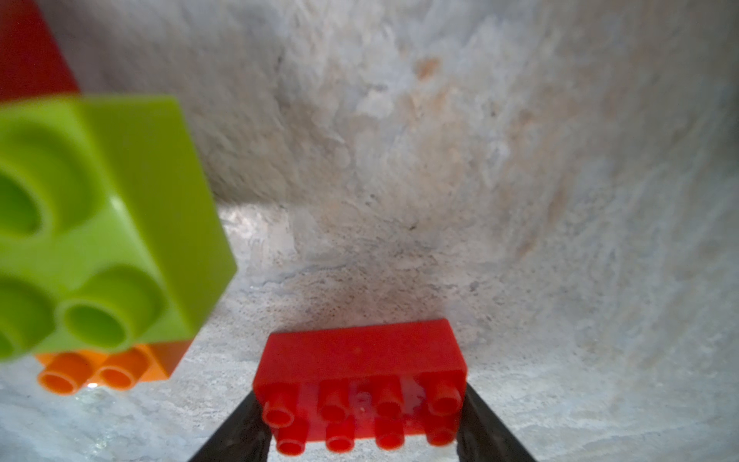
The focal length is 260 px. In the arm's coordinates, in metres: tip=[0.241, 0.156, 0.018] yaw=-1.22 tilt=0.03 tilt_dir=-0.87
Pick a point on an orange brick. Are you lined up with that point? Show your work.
Orange brick: pixel (104, 370)
Where the gripper would land: (359, 392)
Offset right in the image ≈ -0.066 m
Offset up in the image ≈ 0.031 m
Image right, in the arm's axes = (cos(yaw), sin(yaw)) = (cos(-1.22), sin(-1.22)) = (0.344, -0.939)
Image up, in the arm's axes = (-sin(yaw), cos(yaw)) = (0.939, 0.344)
Move = offset right × image right + offset up × image up = -0.066 × (0.344, -0.939) + 0.031 × (0.939, 0.344) = (0.006, 0.073) m
Goal = tip + move = (0.241, 0.156) + (0.006, 0.073) = (0.247, 0.229) m
Length of the move = √(0.006² + 0.073²) = 0.073 m
Lined up (within 0.02 m)? 0.073 ≥ 0.02, so no
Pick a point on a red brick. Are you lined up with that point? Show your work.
Red brick: pixel (360, 351)
Where the gripper would land: (359, 392)
Offset right in the image ≈ 0.000 m
Offset up in the image ≈ 0.023 m
Image right, in the arm's axes = (cos(yaw), sin(yaw)) = (cos(-1.22), sin(-1.22)) = (0.344, -0.939)
Image up, in the arm's axes = (-sin(yaw), cos(yaw)) = (0.939, 0.344)
Move = offset right × image right + offset up × image up = 0.000 × (0.344, -0.939) + 0.023 × (0.939, 0.344) = (0.022, 0.008) m
Goal = tip + move = (0.241, 0.156) + (0.022, 0.008) = (0.263, 0.164) m
Length of the move = √(0.022² + 0.008²) = 0.023 m
Lined up (within 0.02 m)? 0.023 ≥ 0.02, so no
